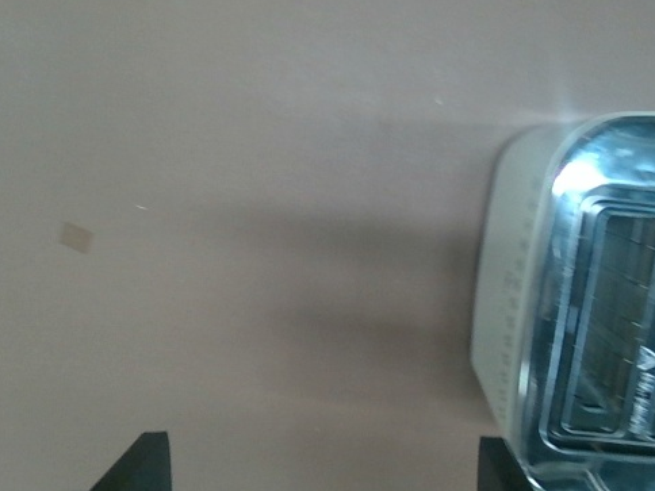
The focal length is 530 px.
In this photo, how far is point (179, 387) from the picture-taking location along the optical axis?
0.54 m

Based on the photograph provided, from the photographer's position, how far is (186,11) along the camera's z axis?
47.3 cm

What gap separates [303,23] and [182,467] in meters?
0.46

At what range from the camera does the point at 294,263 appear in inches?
19.73

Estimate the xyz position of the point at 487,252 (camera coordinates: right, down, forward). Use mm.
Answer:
(139, 6, 445)

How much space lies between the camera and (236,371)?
20.72 inches

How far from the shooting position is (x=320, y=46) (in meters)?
0.47

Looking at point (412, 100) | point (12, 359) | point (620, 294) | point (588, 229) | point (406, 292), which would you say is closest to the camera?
point (588, 229)

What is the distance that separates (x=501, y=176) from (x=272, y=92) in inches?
8.45

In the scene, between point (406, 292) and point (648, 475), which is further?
point (406, 292)

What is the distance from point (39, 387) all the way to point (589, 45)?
62.1 centimetres

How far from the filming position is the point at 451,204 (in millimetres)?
476

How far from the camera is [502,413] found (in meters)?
0.35

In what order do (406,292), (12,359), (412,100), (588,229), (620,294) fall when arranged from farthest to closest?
(12,359), (406,292), (412,100), (620,294), (588,229)

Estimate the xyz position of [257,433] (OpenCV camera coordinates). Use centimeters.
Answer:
(-7.1, 19.3, 53.6)

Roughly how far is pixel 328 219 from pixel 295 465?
0.26m

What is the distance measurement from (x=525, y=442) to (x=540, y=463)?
0.02m

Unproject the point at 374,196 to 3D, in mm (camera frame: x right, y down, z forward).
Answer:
(44, -45, 483)

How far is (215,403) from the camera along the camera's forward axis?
21.06 inches

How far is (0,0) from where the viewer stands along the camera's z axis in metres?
0.49

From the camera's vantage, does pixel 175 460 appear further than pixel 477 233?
Yes

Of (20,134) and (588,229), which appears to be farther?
(20,134)

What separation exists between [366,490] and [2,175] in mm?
473
